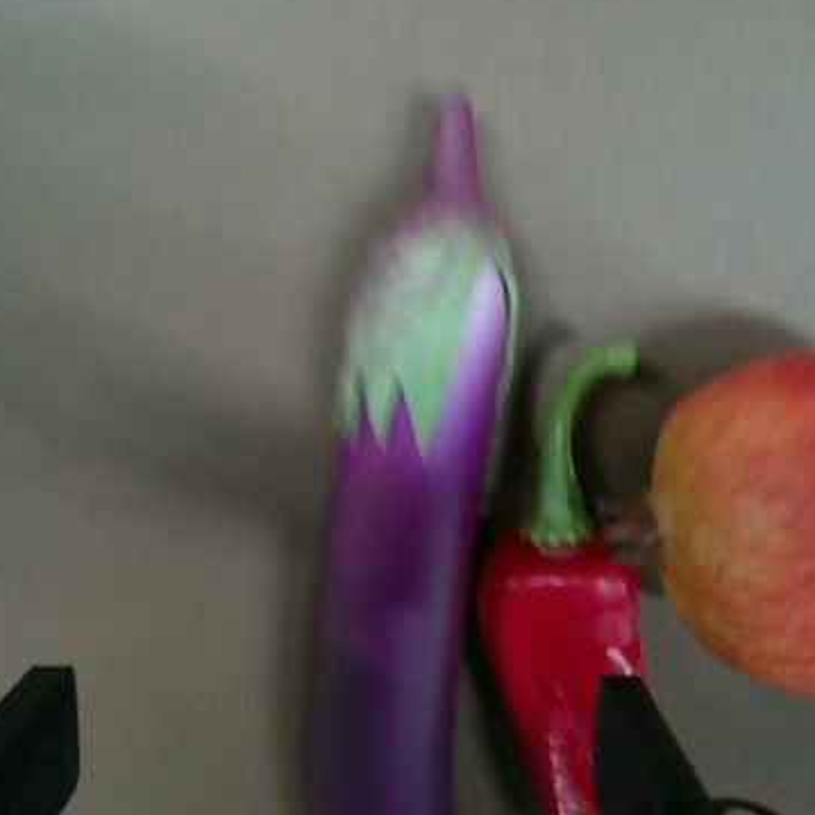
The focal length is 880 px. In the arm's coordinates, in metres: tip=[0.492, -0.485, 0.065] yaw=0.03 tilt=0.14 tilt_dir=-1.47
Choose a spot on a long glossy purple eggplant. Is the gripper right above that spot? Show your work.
Long glossy purple eggplant: at (409, 591)
Where the gripper would land: (347, 613)
Gap right in the image ≈ 0.014 m
Gap up in the image ≈ 0.007 m
Image right, in the arm's axes = (cos(yaw), sin(yaw)) = (cos(0.03), sin(0.03)) = (1.000, 0.030)
Image up, in the arm's axes = (-sin(yaw), cos(yaw)) = (-0.030, 1.000)
Move = gap right · image right + gap up · image up = 0.014 · (1.000, 0.030) + 0.007 · (-0.030, 1.000) = (0.014, 0.007) m
Target = tip + move = (0.492, -0.485) + (0.014, 0.007) = (0.506, -0.478) m
Length of the move = √(0.014² + 0.007²) = 0.016 m
Lined up (within 0.02 m)? 0.016 < 0.02, so yes
